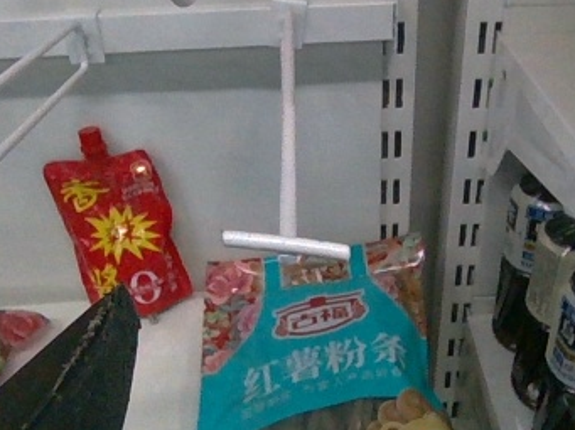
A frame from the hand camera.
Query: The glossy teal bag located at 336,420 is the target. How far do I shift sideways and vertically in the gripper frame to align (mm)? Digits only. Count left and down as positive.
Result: (17, 299)
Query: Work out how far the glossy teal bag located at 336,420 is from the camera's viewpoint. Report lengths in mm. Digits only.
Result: 443
